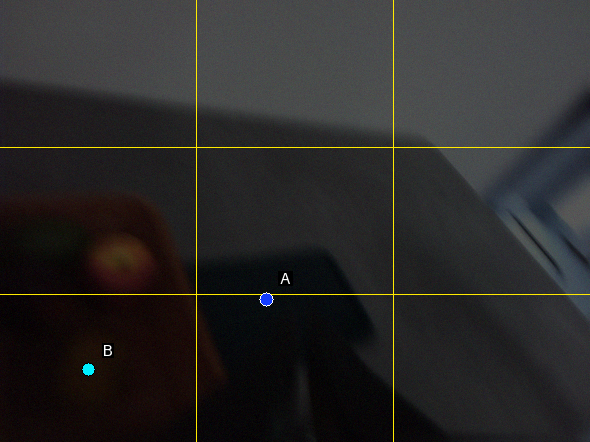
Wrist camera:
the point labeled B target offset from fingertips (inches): left: 7; down: 7; forward: 7
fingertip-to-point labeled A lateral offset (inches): left: 2
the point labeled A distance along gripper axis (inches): 15
